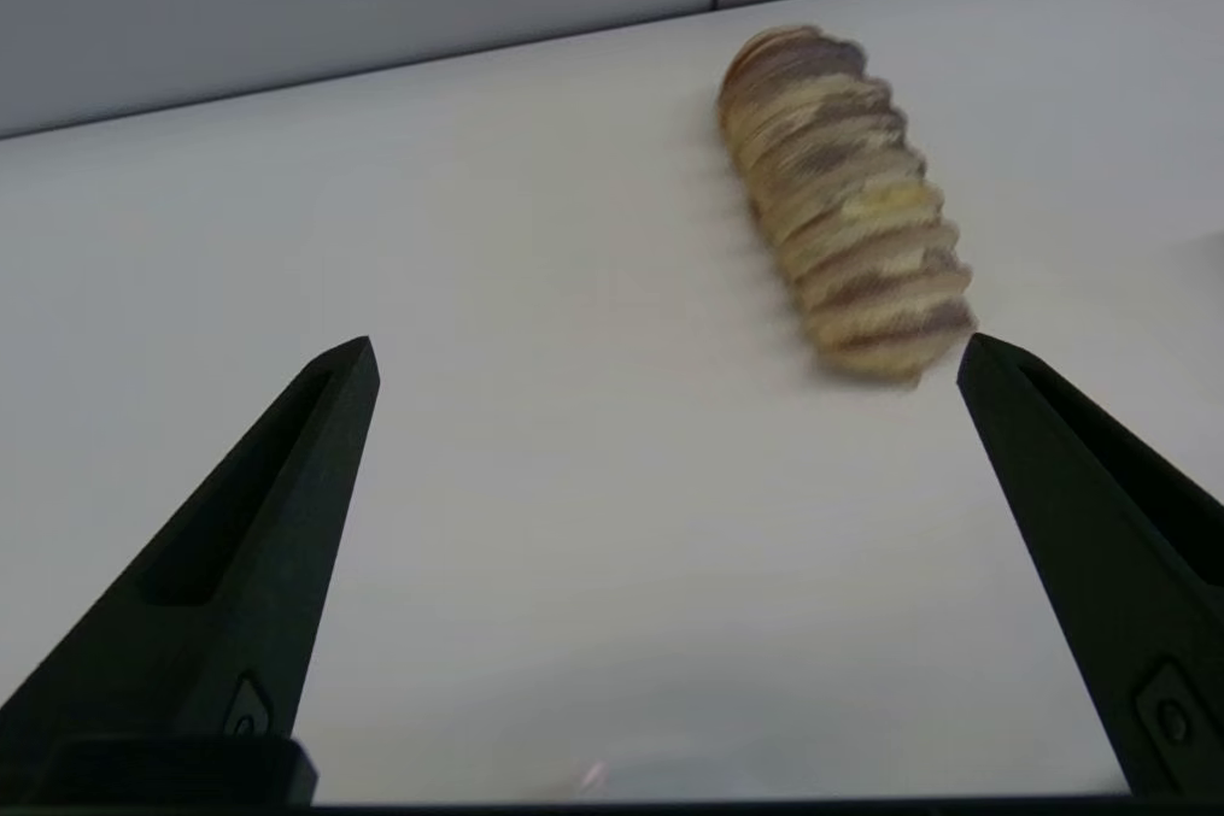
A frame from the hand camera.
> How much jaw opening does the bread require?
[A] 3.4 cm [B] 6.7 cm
B
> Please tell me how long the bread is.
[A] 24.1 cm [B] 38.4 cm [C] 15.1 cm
C
